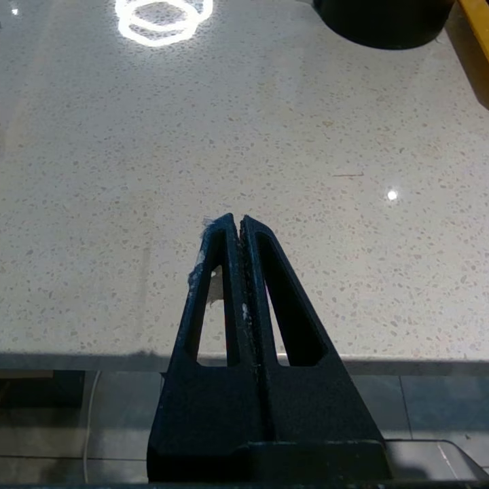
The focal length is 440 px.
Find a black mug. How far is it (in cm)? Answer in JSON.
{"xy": [388, 24], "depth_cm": 42.7}
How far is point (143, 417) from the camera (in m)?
1.081
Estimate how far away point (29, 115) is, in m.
0.393
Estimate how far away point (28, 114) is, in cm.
39.4
